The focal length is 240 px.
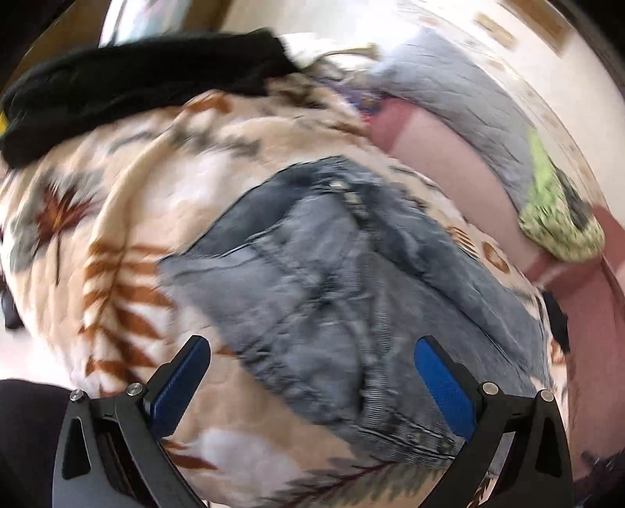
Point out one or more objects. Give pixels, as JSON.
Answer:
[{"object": "blanket", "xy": [129, 219]}, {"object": "jeans", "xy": [336, 289]}]

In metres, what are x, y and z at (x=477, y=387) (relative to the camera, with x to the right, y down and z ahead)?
(0.058, 0.041, 0.061)

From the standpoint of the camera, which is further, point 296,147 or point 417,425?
point 296,147

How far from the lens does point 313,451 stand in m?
0.125

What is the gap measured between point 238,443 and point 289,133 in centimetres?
35.6

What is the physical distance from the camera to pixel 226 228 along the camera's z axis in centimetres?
19.0

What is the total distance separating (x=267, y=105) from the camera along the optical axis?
0.393 metres

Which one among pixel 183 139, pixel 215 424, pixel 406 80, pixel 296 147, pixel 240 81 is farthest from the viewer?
pixel 406 80

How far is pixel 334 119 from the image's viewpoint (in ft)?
1.464

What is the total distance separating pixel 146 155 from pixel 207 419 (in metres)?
0.283

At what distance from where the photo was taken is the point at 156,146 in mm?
229

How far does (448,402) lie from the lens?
0.225ft

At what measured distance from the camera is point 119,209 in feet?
0.554

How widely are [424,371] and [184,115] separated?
428 millimetres

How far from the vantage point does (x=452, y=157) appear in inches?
20.86

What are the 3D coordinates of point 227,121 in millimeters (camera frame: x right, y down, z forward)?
(-127, -222, 297)

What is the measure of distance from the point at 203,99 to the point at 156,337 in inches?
15.48

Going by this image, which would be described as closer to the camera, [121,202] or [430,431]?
[430,431]
